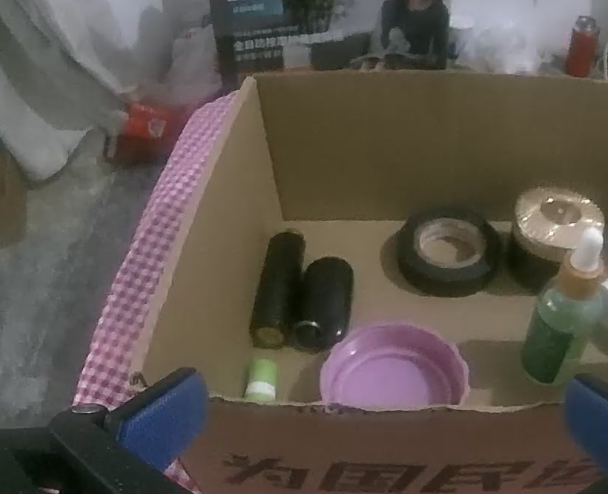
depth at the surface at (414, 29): 37.8 in
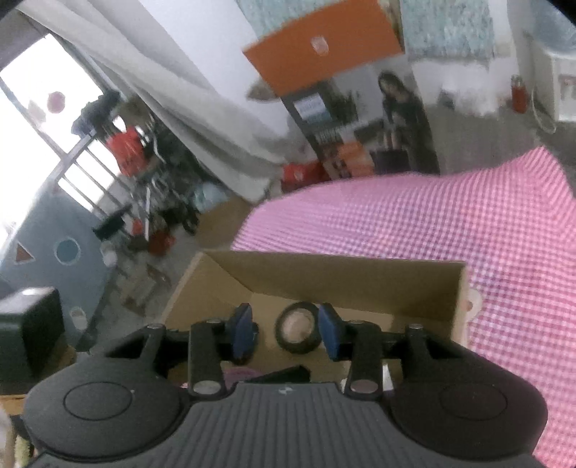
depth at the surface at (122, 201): 77.6 in
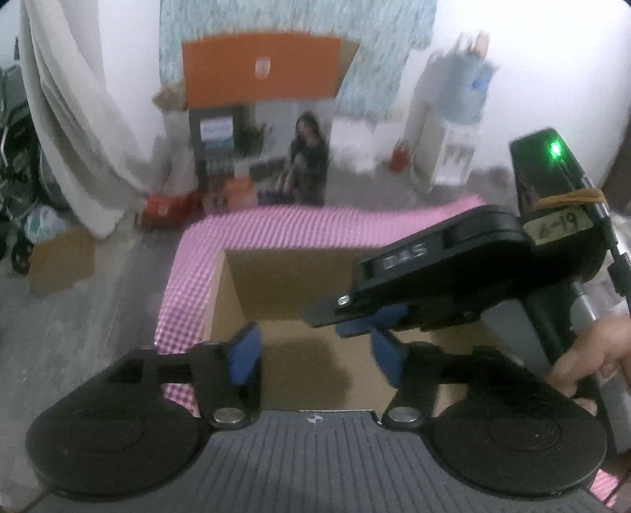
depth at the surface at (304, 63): 26.9 in
